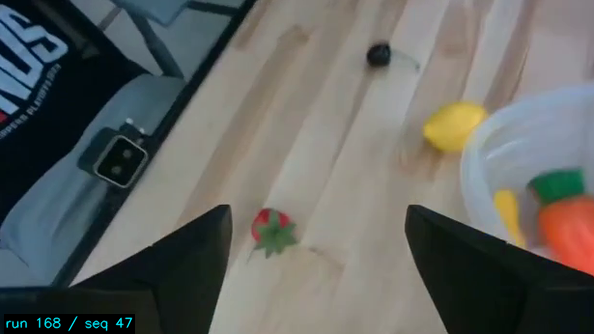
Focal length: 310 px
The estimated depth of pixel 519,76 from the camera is 29.0 cm.
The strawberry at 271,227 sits 27.5 cm from the camera.
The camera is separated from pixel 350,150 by 29.5 cm.
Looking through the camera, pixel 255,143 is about 32.0 cm away.
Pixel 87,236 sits 31.6 cm from the camera.
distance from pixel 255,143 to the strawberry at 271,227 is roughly 9.1 cm
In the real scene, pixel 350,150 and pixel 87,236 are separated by 27.6 cm, point to point.
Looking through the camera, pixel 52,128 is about 59.0 cm away.
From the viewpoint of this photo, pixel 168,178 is 32.4 cm away.
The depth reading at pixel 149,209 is 31.3 cm.
